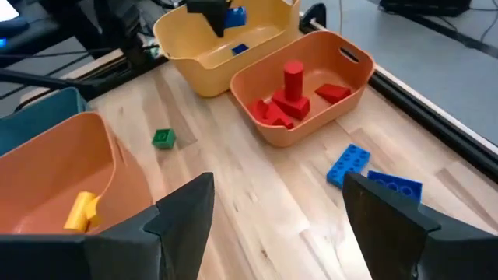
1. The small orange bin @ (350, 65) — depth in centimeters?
around 42.7 cm
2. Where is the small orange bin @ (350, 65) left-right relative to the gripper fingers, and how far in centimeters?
15.6 cm to the right
